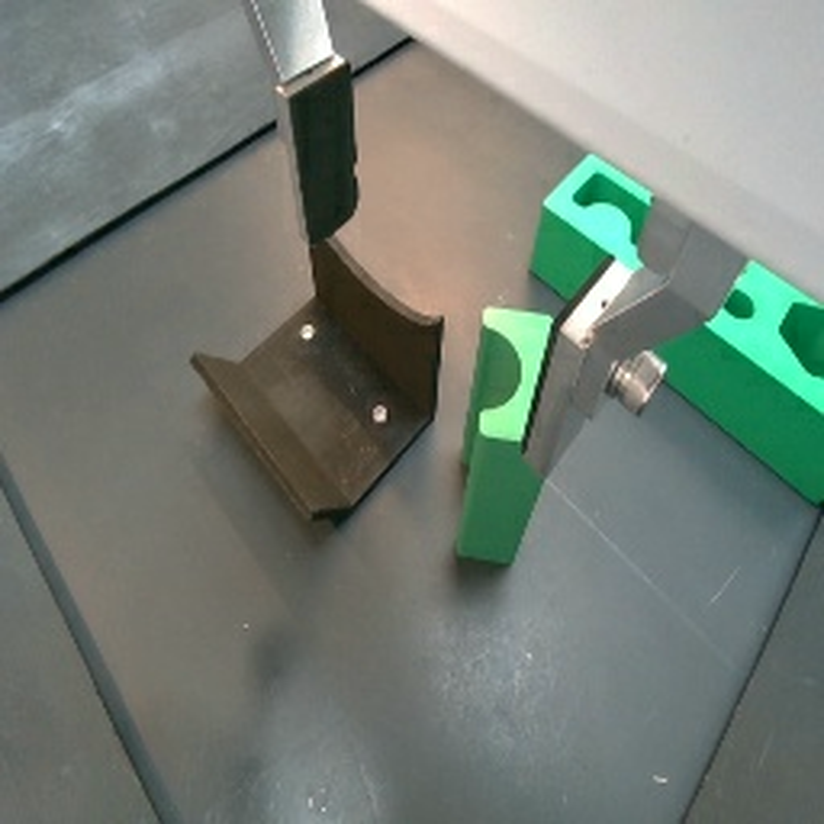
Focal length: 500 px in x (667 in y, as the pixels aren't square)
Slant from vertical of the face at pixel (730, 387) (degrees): 1
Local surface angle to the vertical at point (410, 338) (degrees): 1
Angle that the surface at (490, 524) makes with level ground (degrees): 89
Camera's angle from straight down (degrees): 35
